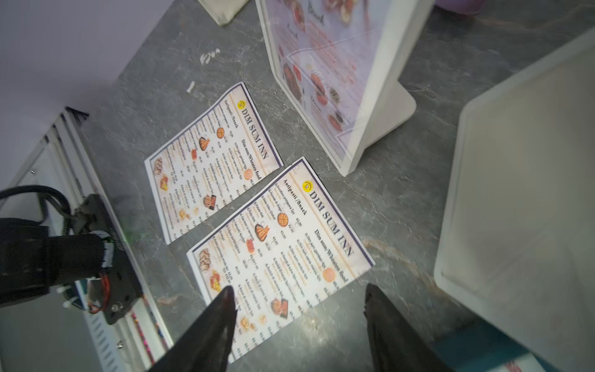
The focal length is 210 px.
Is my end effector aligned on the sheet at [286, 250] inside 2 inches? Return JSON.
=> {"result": false}
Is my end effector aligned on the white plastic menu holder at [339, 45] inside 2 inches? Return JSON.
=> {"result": false}
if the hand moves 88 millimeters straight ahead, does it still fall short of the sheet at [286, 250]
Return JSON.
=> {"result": true}
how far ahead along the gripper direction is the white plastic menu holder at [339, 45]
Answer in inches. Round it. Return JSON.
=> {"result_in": 3}
